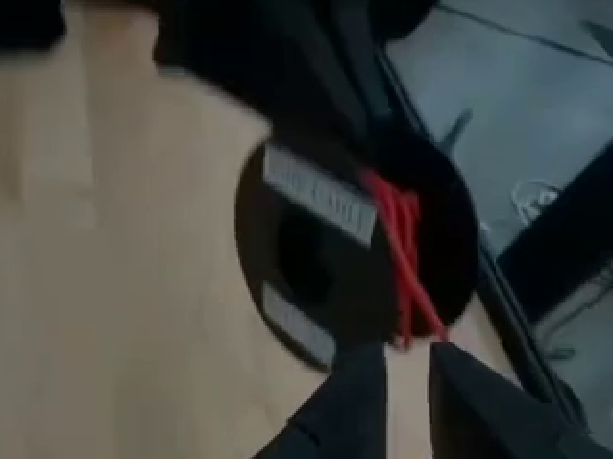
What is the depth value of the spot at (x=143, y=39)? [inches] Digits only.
22.1
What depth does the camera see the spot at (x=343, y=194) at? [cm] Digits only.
16.0
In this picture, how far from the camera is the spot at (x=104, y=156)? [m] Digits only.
0.450
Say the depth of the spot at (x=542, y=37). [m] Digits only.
3.503
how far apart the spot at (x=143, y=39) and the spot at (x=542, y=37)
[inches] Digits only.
134.7
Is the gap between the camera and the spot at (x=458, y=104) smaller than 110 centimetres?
no
